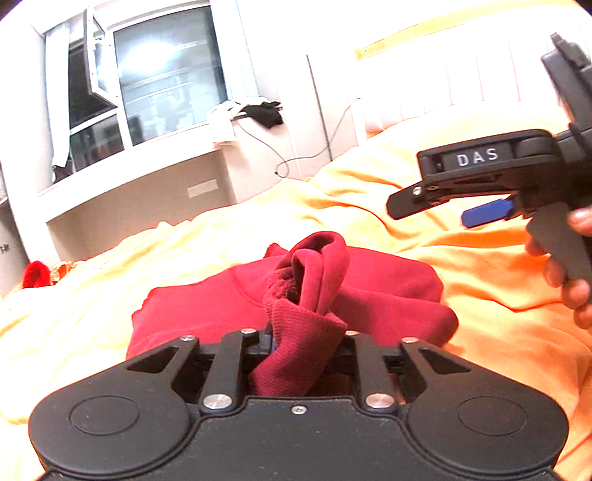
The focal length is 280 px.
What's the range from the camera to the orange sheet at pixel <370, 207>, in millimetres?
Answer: 415 mm from the camera.
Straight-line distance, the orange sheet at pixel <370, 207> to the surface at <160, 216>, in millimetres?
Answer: About 2019 mm apart.
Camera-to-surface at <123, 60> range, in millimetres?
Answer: About 1642 mm.
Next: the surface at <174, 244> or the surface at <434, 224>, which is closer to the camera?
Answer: Looks like the surface at <434, 224>.
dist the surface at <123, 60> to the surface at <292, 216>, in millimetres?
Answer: Somewhere around 2559 mm.
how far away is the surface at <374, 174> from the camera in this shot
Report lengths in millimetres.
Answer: About 505 mm.
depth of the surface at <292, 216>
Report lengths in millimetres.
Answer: It's roughly 524 mm from the lens.
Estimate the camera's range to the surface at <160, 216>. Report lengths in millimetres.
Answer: I'd say 2000 mm.
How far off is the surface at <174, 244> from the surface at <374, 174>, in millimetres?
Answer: I'd say 441 mm.
